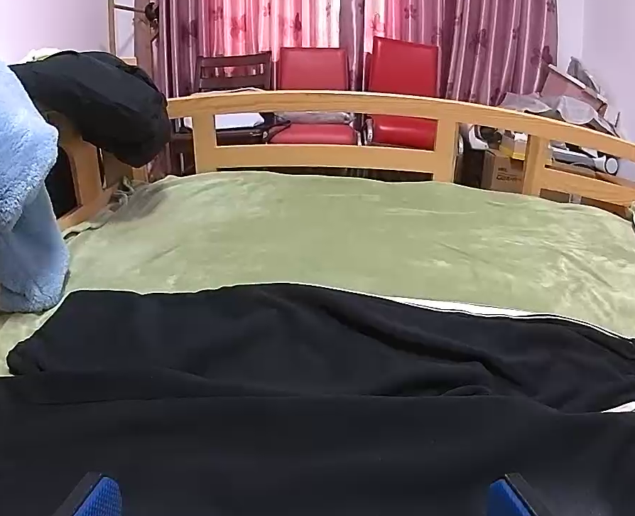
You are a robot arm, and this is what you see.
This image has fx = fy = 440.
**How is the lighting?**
The room is evenly and fairly brightly lit, with a glow coming through the curtains.

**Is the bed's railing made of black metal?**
No, the railing is light-coloured wood.

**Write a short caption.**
A black garment lies spread on a green-covered bed, with chairs and curtains in the background.

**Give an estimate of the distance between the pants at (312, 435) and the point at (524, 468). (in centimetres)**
20.9 centimeters

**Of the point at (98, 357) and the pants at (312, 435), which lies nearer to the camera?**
the pants at (312, 435)

